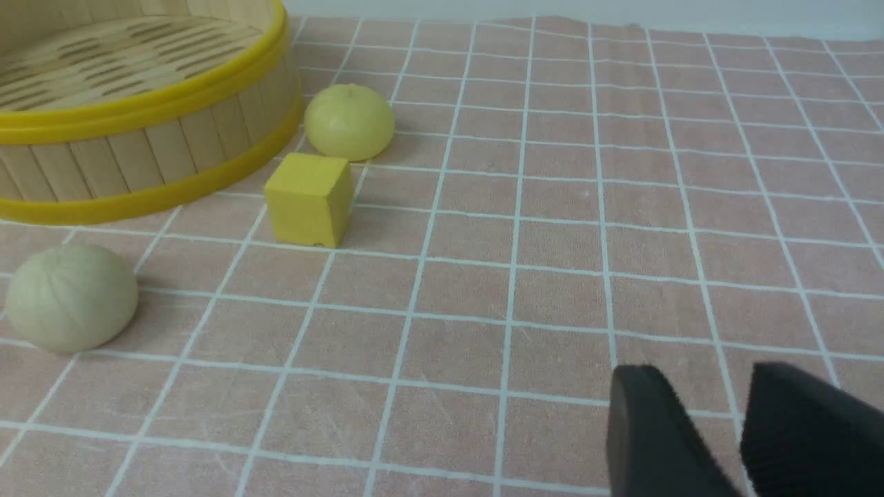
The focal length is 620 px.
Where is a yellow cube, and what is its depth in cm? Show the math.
Position in the image: (308, 188)
Endpoints: (302, 243), (313, 155)
Apparent span = sqrt((313 - 302)^2 + (243 - 155)^2) = 89 px
True span: about 4.7 cm
Distance = focal length * true span / apparent span = 620 * 4.7 / 89 = 32.7 cm
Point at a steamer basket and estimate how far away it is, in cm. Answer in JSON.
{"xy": [139, 119], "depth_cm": 32.2}
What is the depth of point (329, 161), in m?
0.329
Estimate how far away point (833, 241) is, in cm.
33.9
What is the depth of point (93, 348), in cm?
28.7
